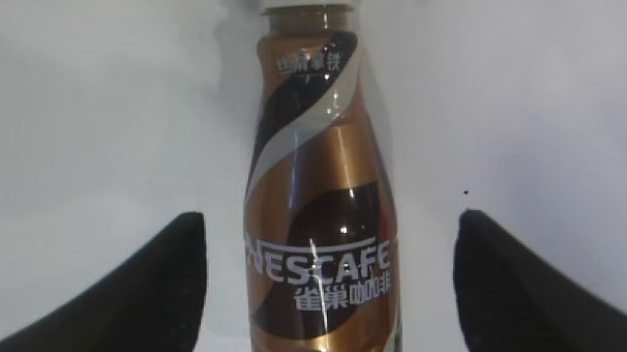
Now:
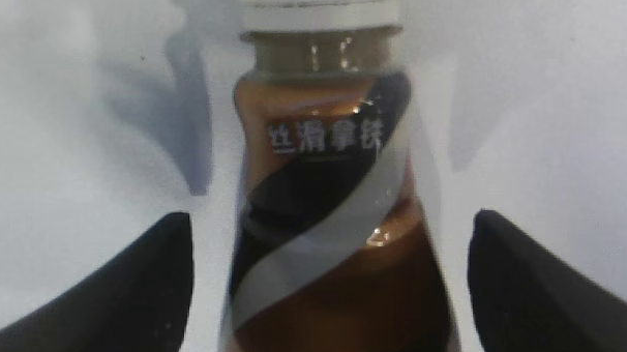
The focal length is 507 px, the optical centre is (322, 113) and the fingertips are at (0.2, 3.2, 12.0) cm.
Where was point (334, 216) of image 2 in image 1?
[313, 108]
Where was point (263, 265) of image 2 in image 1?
[271, 142]
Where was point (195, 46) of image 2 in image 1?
[232, 30]
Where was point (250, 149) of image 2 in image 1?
[266, 77]
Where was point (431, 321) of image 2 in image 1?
[371, 175]
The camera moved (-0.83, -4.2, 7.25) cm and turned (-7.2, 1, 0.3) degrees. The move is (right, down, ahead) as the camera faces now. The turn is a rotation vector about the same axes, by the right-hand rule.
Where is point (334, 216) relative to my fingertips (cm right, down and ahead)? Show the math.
Same point in image 1: (313, 108)
Lens distortion: small
With the camera's turn undone = (313, 108) rotated by (7.2, -1, -0.3) degrees = (304, 44)
Shift in y = 44 - 216 = -172 px
Pixels from centre = 44 - 113 = -69 px
Depth = (focal length · move down - pixels from centre · move ahead) / shift = (507 · (-4.2) - (-69) · 7.25) / (-172) = (-2129.4 - (-500.25)) / (-172) = -1629.15 / (-172) = 9.5 cm
Right of the camera = (x - centre x) · depth / focal length = (334 - 322) · 9.5 / 507 = 0.2 cm
Down from the camera = (y - centre y) · depth / focal length = (216 - 113) · 9.5 / 507 = 1.9 cm
Offset = (right, down, depth) - fingertips = (0.2, 1.9, 9.5) - (0.2, 3.2, 12.0) = (0.0, -1.3, -2.5) cm
Between the fingers? no
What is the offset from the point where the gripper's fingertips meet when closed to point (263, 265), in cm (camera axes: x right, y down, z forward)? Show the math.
Same point in image 1: (271, 142)
Lens distortion: small
With the camera's turn undone = (271, 142) rotated by (7.2, -1, -0.3) degrees = (262, 78)
Shift in y = 78 - 265 = -187 px
Pixels from centre = 78 - 113 = -35 px
Depth = (focal length · move down - pixels from centre · move ahead) / shift = (507 · (-4.2) - (-35) · 7.25) / (-187) = (-2129.4 - (-253.75)) / (-187) = -1875.65 / (-187) = 10.0 cm
Right of the camera = (x - centre x) · depth / focal length = (263 - 322) · 10.0 / 507 = -1.2 cm
Down from the camera = (y - centre y) · depth / focal length = (265 - 113) · 10.0 / 507 = 3.0 cm
Offset = (right, down, depth) - fingertips = (-1.2, 3.0, 10.0) - (0.2, 3.2, 12.0) = (-1.4, -0.2, -2.0) cm
Between the fingers? yes
